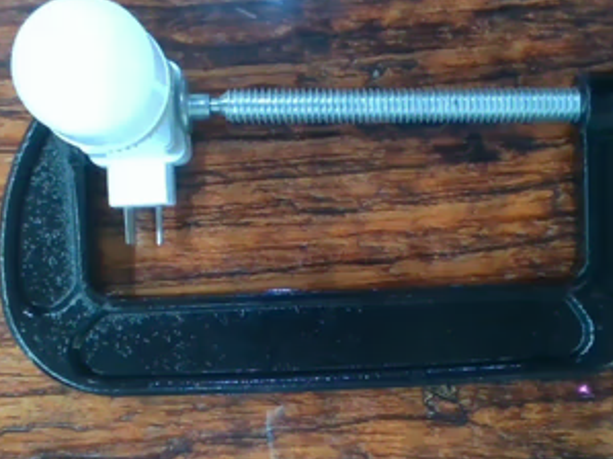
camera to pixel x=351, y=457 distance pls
I'd estimate 41.8 cm.

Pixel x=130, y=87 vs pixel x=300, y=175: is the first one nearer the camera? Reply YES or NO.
YES

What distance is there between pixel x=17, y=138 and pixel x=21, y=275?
roughly 6.4 cm

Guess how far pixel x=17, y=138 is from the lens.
I'd say 42.6 cm.

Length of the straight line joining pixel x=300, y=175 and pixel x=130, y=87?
They're about 12.5 cm apart.

